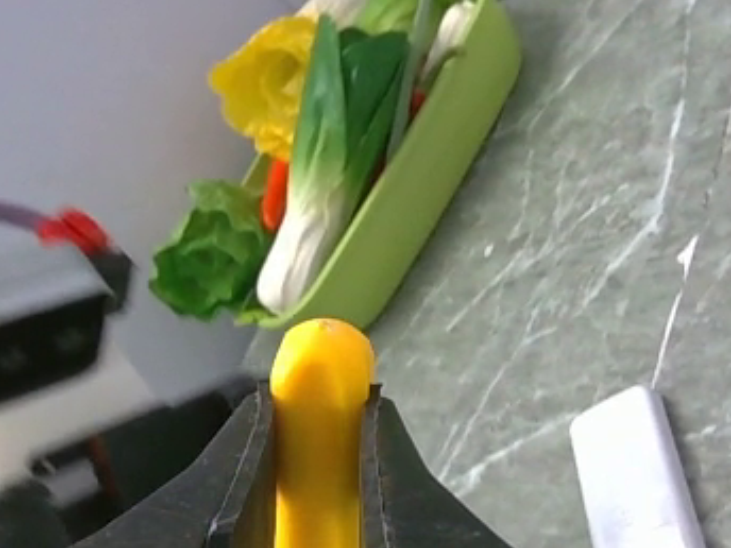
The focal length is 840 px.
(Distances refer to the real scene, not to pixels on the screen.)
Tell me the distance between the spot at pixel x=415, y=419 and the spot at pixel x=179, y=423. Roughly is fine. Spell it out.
thirty-seven centimetres
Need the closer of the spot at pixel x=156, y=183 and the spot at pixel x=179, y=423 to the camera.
the spot at pixel x=179, y=423
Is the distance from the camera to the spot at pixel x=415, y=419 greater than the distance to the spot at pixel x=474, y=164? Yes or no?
no
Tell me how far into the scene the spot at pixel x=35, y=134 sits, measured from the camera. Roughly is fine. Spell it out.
eighty-two centimetres
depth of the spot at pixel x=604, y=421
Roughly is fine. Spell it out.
forty-six centimetres
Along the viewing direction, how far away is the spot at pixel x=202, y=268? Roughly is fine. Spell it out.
seventy-three centimetres
